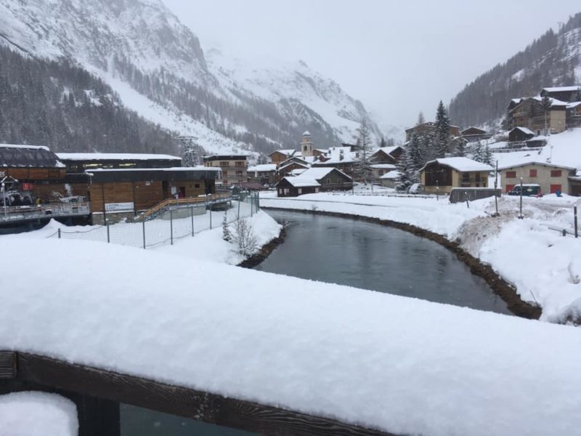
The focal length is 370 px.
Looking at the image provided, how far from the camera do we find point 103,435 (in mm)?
2010

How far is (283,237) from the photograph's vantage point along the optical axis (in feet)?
112

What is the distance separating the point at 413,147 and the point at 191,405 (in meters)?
68.0

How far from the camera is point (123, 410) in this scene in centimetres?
910

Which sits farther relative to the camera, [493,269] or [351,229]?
[351,229]

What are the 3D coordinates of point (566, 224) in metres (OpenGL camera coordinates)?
(16.06, -0.36, -21.77)

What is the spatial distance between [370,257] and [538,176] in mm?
30017

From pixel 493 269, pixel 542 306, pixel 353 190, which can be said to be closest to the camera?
pixel 542 306

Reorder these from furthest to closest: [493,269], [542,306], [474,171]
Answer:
[474,171] > [493,269] > [542,306]

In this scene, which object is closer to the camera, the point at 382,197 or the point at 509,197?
the point at 509,197

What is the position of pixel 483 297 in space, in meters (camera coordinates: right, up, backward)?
(9.14, -3.77, -17.70)

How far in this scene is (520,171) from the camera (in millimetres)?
44688

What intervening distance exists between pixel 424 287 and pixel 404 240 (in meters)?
13.0

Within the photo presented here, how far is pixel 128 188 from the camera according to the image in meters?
33.1

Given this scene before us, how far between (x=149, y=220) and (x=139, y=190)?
512cm

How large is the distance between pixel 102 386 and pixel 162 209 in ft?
100

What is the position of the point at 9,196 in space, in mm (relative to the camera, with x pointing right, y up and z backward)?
(-22902, 1748, -30484)

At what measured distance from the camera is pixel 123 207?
32750 millimetres

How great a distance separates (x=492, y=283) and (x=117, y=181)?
29.4 metres

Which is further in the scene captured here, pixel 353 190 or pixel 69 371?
pixel 353 190

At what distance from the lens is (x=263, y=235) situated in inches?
1238

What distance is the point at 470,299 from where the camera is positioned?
1756 cm

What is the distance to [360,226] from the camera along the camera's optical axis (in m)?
40.4
